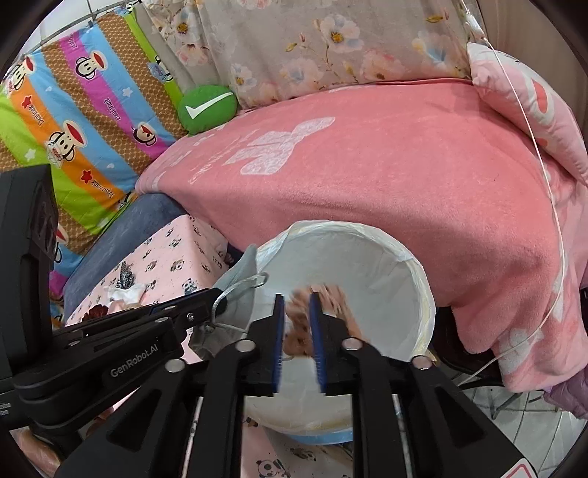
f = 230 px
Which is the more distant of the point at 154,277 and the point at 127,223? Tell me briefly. The point at 127,223.
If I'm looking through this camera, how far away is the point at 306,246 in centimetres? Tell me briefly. Close to 32 cm.
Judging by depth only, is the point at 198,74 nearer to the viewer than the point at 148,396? No.
